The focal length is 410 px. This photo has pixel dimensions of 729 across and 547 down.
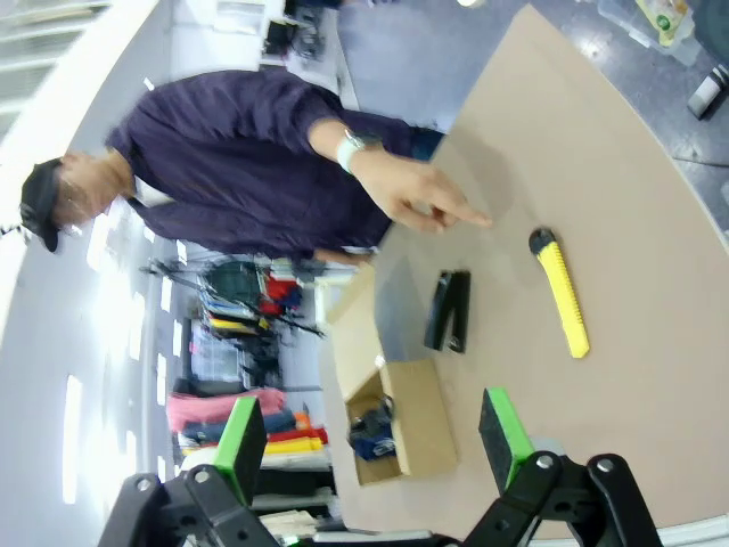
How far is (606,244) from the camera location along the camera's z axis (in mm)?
351

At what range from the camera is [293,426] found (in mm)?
2140

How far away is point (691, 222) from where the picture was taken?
0.261m

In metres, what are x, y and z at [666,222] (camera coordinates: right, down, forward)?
(0.257, -0.048, 0.285)

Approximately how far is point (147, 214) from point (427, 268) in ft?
1.894

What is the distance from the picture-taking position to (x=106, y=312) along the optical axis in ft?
12.777

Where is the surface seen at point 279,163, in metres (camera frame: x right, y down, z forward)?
(-0.165, -0.221, 0.759)

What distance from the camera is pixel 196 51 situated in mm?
3731

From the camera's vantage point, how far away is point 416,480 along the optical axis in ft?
2.302

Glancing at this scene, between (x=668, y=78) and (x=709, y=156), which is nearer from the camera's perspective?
(x=709, y=156)

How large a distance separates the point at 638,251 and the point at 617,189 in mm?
62

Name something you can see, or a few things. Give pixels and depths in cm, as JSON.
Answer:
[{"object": "stapler", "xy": [447, 311], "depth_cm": 56.1}]

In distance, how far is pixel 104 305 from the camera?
3.811m

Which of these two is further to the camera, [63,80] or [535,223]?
[63,80]

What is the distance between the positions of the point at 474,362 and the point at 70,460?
352.8 centimetres

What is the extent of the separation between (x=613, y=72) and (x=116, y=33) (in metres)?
3.933

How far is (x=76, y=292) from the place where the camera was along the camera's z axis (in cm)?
308.2

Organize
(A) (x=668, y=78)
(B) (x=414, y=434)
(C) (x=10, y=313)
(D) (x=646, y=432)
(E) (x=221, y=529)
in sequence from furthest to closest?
(C) (x=10, y=313) > (A) (x=668, y=78) > (B) (x=414, y=434) > (D) (x=646, y=432) > (E) (x=221, y=529)
